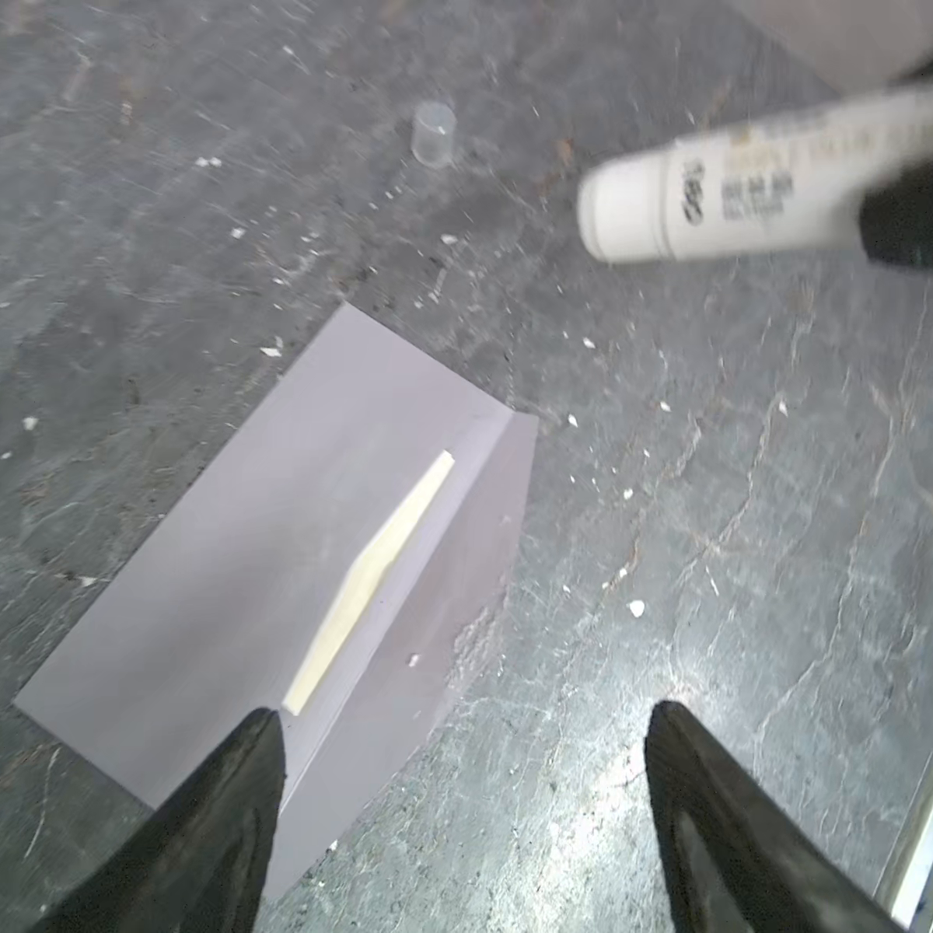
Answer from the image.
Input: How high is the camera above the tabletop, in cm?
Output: roughly 25.2cm
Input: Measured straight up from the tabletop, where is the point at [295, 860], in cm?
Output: roughly 0.0cm
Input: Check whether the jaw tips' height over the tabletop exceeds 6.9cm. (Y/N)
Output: Y
